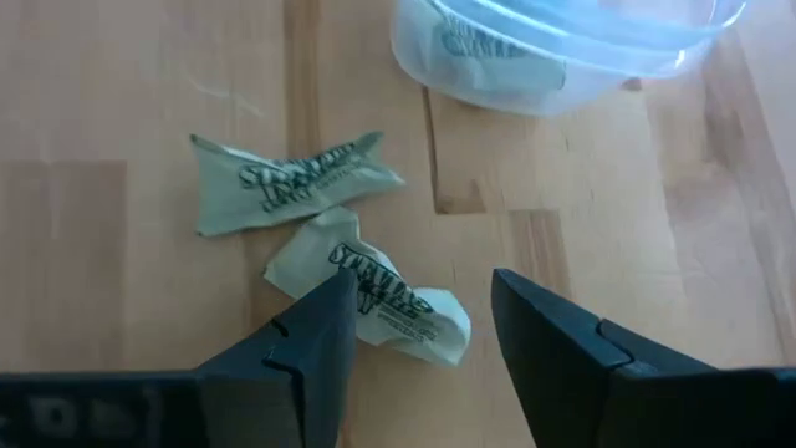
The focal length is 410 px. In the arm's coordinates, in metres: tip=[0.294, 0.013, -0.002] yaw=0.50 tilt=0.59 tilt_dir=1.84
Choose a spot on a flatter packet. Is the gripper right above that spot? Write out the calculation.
Flatter packet: pixel (413, 321)
Spot straight below the gripper: (433, 291)
Offset right in the picture: about -0.006 m
Offset up in the picture: about -0.008 m
Picture right, in the arm's axes = (cos(yaw), sin(yaw)) = (cos(0.50), sin(0.50)) = (0.878, 0.479)
Picture up, in the arm's axes = (-sin(yaw), cos(yaw)) = (-0.479, 0.878)
Move = offset right * picture right + offset up * picture up = -0.006 * (0.878, 0.479) + (-0.008) * (-0.479, 0.878) = (-0.001, -0.010) m
New position = tip + move = (0.294, 0.013) + (-0.001, -0.010) = (0.293, 0.003) m
Distance to move = sqrt((-0.001)^2 + (-0.010)^2) = 0.010 m
Lined up (within 0.02 m)? 0.010 < 0.02, so yes
